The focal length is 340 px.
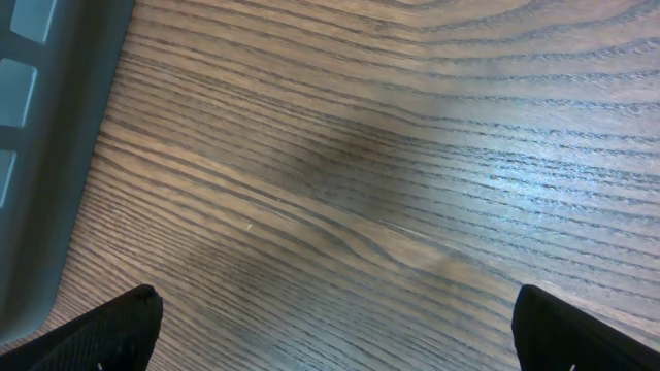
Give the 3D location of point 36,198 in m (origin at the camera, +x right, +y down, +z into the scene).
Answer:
(-0.142, 0.006, 0.160)

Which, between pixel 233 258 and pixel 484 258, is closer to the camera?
pixel 484 258

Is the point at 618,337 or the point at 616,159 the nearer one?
the point at 618,337

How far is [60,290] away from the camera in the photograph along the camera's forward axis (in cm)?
19.5

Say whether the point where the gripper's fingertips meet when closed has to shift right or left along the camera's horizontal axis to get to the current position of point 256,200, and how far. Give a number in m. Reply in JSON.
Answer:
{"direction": "left", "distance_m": 0.036}

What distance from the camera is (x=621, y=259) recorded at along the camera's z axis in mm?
128

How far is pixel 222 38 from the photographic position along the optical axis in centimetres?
17.5

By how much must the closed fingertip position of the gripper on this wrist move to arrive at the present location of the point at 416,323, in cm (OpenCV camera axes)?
(3.8, 2.6, 5.0)

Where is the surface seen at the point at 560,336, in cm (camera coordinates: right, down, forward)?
(4.8, 3.2, 7.0)

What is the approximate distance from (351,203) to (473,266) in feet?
0.193

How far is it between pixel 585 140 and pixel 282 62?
13.7 cm

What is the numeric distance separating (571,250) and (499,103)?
6.6 centimetres

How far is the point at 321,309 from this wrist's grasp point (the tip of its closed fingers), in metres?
0.065

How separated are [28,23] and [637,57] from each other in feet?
0.795

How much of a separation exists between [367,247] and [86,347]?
10.8cm

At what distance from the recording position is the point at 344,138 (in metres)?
0.157

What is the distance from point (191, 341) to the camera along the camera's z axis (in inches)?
6.77

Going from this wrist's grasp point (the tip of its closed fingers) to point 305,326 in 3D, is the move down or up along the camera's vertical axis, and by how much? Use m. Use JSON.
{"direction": "down", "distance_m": 0.032}

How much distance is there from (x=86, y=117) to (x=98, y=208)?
51mm

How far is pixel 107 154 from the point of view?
0.624 ft

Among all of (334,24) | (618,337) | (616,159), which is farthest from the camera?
(334,24)

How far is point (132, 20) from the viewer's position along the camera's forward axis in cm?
19.0

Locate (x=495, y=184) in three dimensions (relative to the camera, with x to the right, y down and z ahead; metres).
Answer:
(0.069, -0.001, 0.140)

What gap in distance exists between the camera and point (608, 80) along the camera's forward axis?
0.430ft

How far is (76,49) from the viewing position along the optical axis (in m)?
0.159

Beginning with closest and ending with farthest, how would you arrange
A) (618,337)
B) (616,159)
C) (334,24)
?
(618,337) → (616,159) → (334,24)
